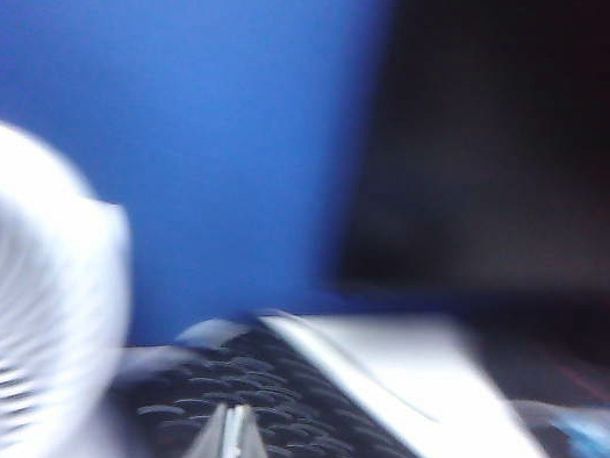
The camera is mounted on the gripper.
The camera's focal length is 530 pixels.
Prompt: How far away is the keyboard at (x=287, y=405) from the hand's fingertips? In inches, please. Just the number.
Response: 12.8

